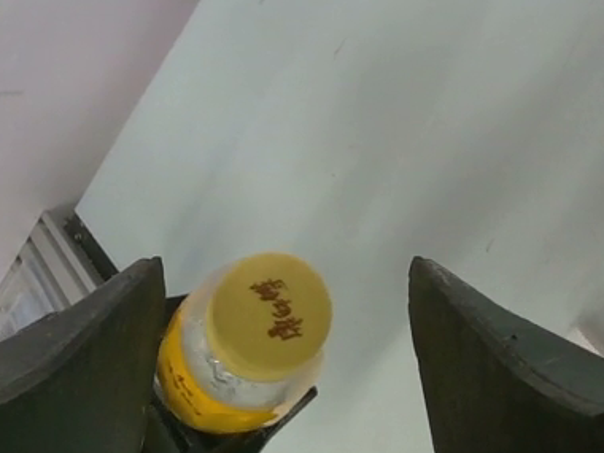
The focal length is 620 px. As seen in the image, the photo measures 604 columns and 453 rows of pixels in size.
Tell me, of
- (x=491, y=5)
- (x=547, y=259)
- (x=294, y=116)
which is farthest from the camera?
(x=294, y=116)

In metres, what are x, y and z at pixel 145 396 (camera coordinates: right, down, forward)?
(-0.034, 0.036, 0.134)

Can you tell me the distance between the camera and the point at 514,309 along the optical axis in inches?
15.88

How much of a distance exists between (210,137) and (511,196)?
325 millimetres

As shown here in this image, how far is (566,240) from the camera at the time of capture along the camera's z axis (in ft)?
1.29

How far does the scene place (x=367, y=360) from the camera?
18.03 inches

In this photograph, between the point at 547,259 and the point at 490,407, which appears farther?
the point at 547,259

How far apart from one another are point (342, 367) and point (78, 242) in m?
0.41

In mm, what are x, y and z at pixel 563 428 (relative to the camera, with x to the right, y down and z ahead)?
(28, 21, 67)

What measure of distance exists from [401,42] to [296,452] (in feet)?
1.11

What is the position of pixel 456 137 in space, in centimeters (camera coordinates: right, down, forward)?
(11.5, -6.6, 46.2)

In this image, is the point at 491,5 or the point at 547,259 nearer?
the point at 547,259

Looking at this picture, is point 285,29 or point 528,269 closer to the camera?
point 528,269

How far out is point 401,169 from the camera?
19.07 inches

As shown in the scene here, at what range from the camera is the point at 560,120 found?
16.42 inches

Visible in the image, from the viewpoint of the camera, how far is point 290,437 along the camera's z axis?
0.48 meters

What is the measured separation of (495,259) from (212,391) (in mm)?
282

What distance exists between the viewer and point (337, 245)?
1.646 feet

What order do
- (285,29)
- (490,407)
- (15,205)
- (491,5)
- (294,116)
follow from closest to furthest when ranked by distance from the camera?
(490,407)
(491,5)
(294,116)
(285,29)
(15,205)

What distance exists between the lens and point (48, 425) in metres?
0.08

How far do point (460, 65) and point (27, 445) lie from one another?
455 millimetres

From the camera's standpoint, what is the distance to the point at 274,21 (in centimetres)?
62.5

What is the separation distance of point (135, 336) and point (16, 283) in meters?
0.75
